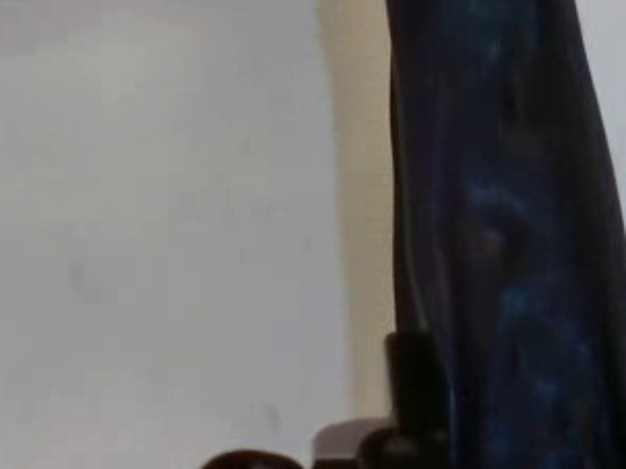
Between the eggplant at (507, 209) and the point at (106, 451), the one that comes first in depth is the eggplant at (507, 209).
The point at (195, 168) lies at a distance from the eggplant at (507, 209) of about 16.8 cm.
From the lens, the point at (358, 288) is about 31.9 cm away.
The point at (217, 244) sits 32.7 cm from the camera.
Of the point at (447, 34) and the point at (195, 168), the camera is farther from the point at (195, 168).
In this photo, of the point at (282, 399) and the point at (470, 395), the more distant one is the point at (282, 399).
